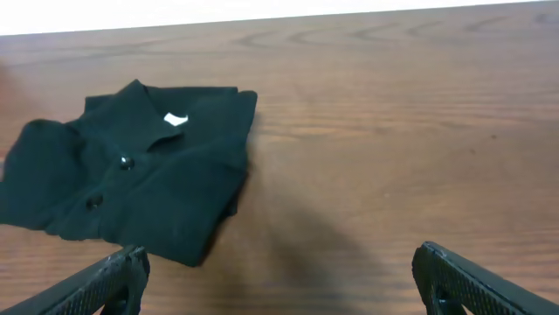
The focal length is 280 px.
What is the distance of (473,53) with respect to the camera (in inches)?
17.04

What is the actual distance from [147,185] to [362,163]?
0.659ft

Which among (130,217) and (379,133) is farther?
(379,133)

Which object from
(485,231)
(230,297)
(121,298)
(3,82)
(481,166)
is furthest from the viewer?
(3,82)

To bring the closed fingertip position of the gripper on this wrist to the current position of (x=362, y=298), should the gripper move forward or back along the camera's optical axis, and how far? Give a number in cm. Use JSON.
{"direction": "forward", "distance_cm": 10.9}

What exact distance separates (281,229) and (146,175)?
0.12 m

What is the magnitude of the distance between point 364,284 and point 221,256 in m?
0.11

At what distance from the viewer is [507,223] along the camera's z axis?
9.46 inches

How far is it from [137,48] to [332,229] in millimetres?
456

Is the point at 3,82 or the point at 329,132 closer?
the point at 329,132

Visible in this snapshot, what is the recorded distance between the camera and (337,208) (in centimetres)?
25.6

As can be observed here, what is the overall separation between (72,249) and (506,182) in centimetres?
39.8

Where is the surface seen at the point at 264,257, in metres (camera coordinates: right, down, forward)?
(-0.014, 0.080, 0.228)

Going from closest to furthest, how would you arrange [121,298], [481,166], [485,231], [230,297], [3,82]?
[121,298], [230,297], [485,231], [481,166], [3,82]

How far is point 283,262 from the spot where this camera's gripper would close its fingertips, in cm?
13.8

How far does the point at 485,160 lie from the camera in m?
0.29

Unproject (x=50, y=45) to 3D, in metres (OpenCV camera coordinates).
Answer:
(-0.423, -0.205, 0.512)

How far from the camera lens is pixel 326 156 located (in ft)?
0.98

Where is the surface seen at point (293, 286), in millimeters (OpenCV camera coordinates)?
(9, 96, 212)

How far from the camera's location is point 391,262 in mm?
221

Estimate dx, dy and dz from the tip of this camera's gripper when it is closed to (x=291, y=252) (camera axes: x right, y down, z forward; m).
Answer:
(0.009, 0.043, 0.134)

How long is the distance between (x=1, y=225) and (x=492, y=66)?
61.3 centimetres

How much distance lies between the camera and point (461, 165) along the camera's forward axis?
11.20 inches

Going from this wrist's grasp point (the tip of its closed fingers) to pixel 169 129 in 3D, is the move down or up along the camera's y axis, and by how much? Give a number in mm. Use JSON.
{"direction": "up", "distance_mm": 60}

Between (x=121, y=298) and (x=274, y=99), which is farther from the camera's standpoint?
(x=274, y=99)

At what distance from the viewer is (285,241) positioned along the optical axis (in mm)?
236

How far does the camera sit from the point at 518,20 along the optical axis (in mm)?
503
